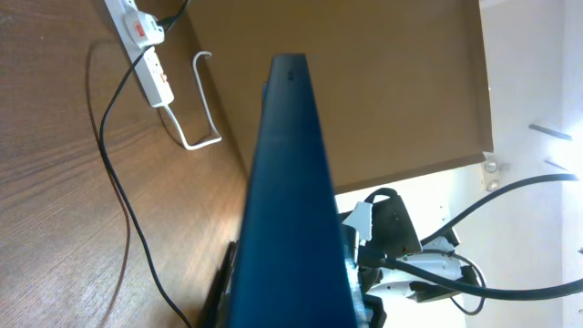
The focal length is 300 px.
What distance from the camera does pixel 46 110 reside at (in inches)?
12.51

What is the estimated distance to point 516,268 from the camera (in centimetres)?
317.2

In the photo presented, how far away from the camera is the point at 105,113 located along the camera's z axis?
0.40 meters

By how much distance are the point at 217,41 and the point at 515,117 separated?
2.92 meters

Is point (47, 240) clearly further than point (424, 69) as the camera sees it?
No

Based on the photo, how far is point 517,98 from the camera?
2654mm

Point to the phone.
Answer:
(291,182)

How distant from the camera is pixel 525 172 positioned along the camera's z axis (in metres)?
2.86

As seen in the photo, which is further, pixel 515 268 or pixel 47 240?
pixel 515 268

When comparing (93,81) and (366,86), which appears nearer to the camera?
(93,81)

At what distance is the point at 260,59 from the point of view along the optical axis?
0.91 m

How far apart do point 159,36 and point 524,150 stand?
335.3 centimetres

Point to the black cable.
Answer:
[112, 173]

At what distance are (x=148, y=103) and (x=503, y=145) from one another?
10.549 feet

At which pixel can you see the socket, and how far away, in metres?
(157,80), 0.522 metres

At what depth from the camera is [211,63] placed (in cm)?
92.1

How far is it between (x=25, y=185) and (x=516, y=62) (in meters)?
3.30

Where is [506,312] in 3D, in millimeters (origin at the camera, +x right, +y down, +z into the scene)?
(2235, 1541, 3055)

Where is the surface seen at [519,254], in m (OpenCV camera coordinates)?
(2.429, 0.961, 3.120)

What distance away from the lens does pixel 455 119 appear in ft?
3.08
